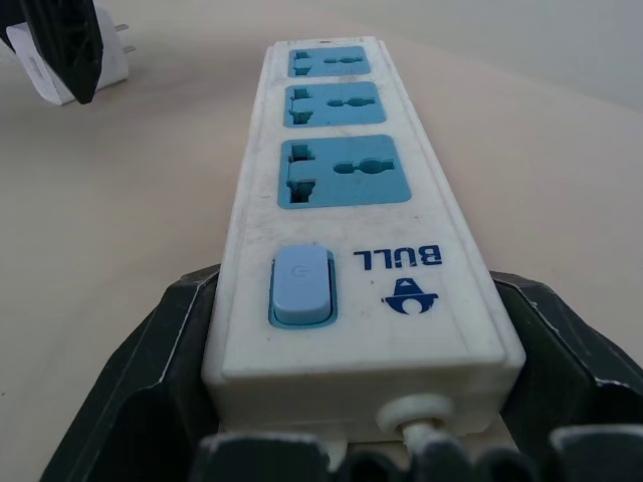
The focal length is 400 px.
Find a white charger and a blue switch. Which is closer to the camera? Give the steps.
White charger: pixel (47, 84), depth ≈ 21.8 cm
Blue switch: pixel (302, 303), depth ≈ 6.9 cm
Depths: 6.9 < 21.8
Closer: blue switch
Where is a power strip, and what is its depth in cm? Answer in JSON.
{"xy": [360, 325], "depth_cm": 6.9}
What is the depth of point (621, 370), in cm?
5.8
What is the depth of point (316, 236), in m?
0.09
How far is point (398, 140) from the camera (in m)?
0.12
